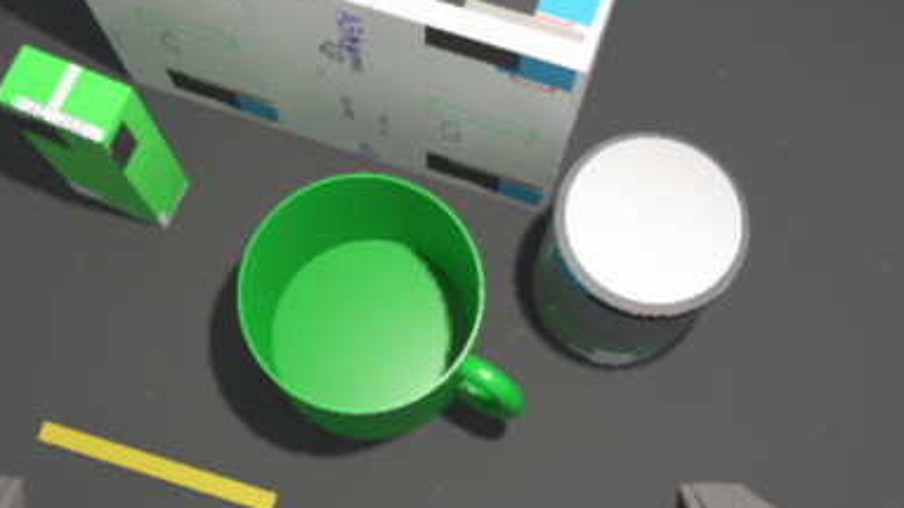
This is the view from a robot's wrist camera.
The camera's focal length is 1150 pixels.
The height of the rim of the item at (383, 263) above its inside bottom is 8.8 centimeters.
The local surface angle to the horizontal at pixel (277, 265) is 89°.
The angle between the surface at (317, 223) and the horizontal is 89°.
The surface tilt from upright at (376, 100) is 0°.
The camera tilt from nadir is 16°.
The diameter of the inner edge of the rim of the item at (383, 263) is 9.6 centimeters.
